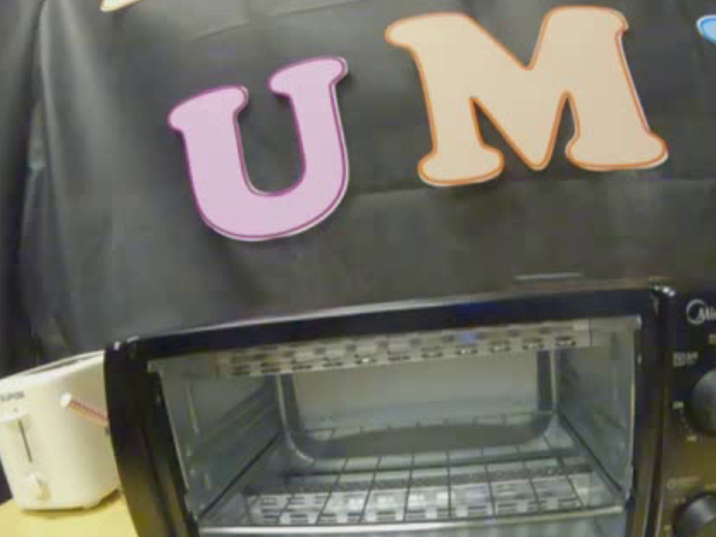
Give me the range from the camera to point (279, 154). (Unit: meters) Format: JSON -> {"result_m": 0.870}
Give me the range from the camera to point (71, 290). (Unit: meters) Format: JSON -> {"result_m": 0.947}
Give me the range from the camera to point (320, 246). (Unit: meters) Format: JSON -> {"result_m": 0.850}
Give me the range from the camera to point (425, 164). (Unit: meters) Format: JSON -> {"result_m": 0.811}
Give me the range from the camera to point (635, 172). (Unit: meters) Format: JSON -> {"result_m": 0.739}
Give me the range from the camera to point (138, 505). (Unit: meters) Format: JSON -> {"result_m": 0.275}
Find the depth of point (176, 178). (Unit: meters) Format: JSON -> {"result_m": 0.913}
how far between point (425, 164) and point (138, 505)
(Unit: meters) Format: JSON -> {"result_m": 0.666}
